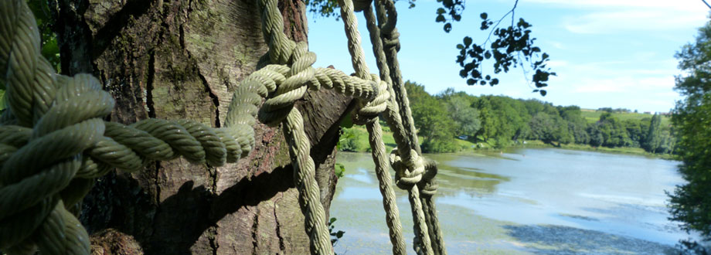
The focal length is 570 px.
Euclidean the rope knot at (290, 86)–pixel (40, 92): 218 millimetres
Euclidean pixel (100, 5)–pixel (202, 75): 117 millimetres
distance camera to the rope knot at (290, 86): 540 millimetres
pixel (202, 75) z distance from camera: 546 millimetres
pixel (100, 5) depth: 545 millimetres
